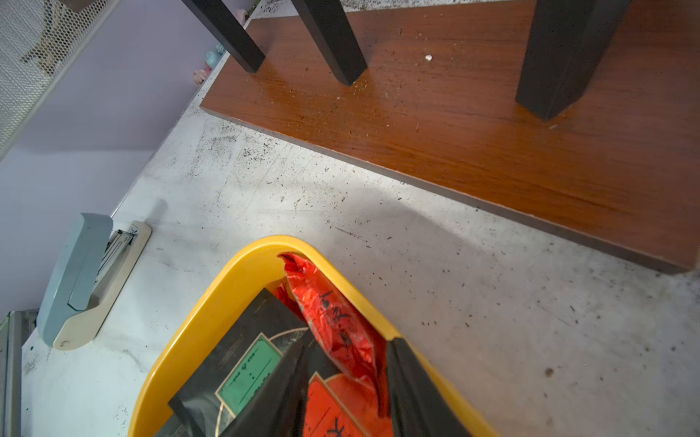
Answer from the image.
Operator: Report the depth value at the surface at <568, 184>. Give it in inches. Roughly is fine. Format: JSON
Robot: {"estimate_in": 5}
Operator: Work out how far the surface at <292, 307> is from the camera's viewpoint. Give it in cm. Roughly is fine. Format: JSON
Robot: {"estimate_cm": 17}
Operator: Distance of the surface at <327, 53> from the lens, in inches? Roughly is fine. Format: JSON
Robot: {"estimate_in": 8}
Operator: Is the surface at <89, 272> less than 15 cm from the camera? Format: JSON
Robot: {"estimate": false}
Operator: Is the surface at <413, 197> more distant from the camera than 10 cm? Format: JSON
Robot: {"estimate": true}
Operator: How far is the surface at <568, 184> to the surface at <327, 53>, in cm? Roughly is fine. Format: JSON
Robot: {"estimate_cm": 19}
